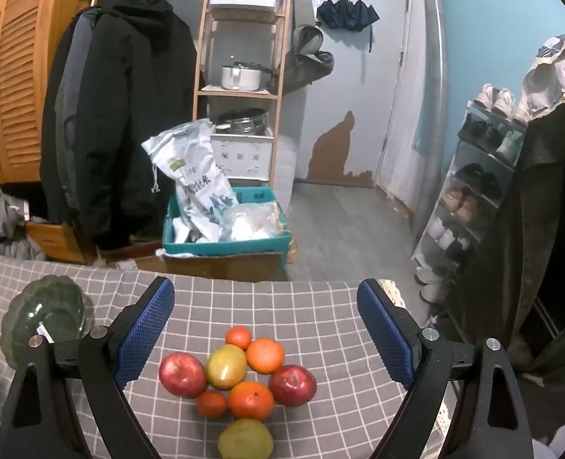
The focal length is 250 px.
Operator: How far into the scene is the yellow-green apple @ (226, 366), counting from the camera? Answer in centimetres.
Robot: 32.2
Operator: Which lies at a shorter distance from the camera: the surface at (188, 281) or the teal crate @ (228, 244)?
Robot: surface at (188, 281)
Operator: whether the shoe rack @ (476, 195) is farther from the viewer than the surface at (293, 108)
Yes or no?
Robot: no
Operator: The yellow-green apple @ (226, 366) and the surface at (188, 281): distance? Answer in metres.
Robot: 0.212
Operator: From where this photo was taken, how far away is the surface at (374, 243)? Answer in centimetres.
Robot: 135.9
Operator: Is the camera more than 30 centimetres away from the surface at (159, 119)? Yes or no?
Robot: yes
